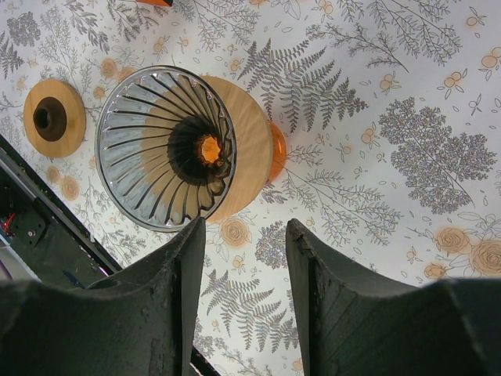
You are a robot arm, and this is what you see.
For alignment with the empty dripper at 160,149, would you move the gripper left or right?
left

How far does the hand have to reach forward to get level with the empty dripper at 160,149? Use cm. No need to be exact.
11

